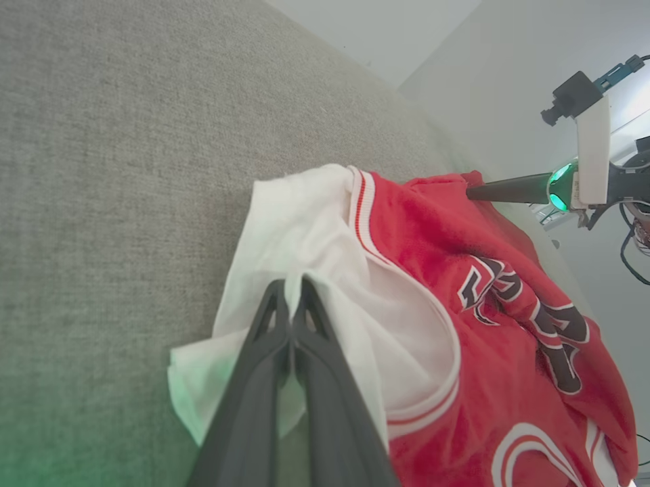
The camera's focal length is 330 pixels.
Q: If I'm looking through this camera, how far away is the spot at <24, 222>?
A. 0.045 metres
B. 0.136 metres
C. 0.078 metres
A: C.
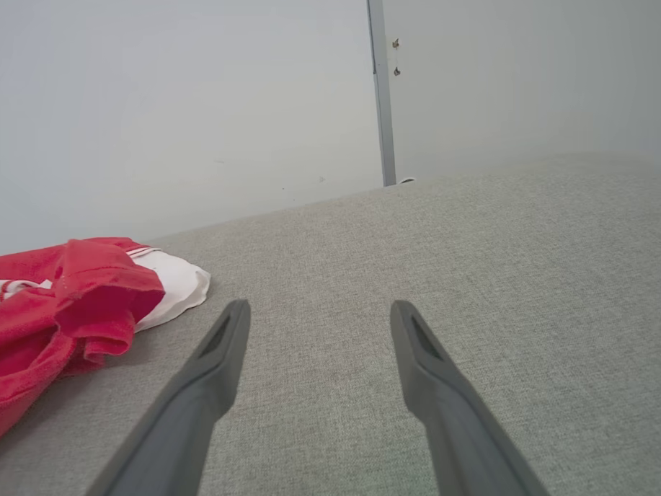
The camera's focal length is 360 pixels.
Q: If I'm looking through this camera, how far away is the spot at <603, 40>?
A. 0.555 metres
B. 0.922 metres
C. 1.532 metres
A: A.
